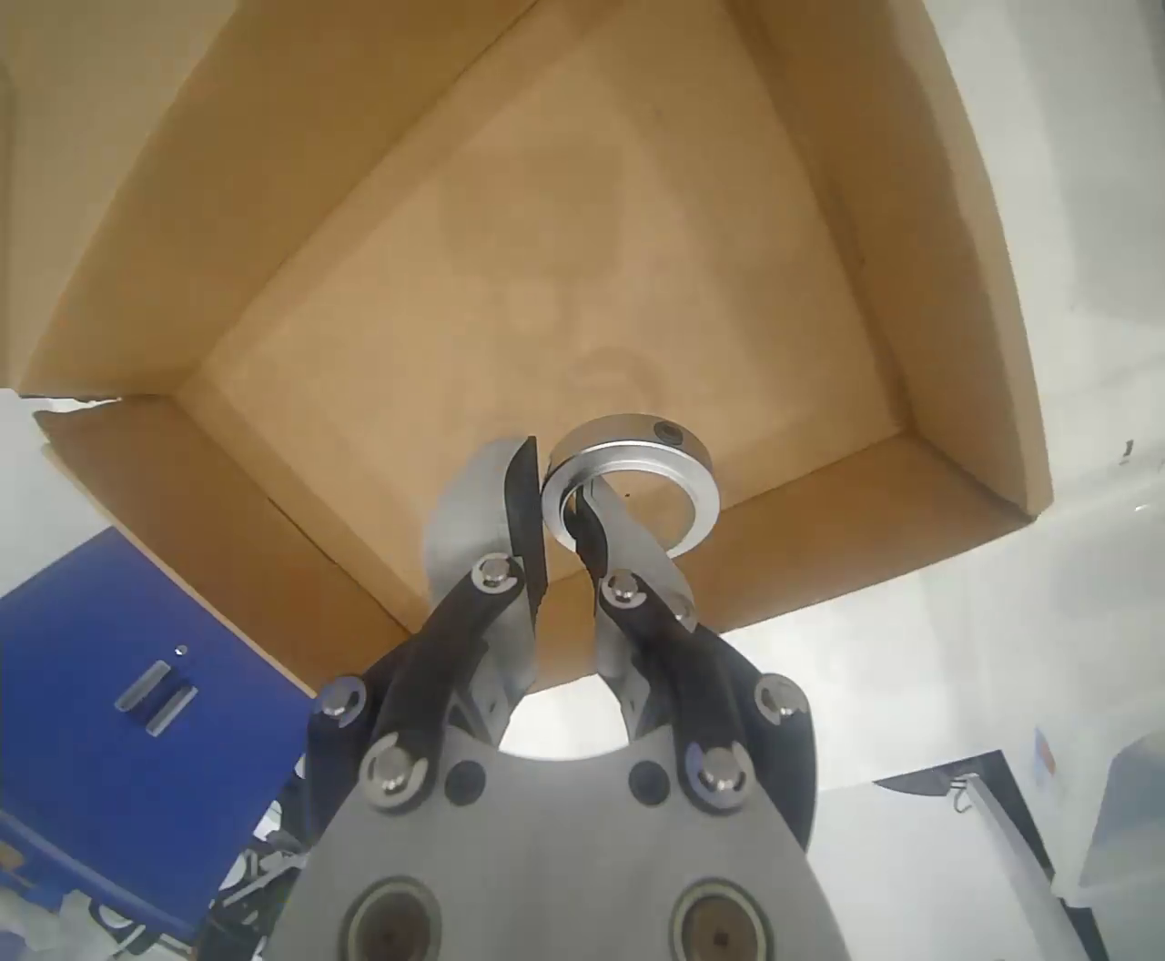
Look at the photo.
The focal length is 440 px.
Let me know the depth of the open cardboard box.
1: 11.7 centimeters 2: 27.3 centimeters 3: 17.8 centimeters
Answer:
3
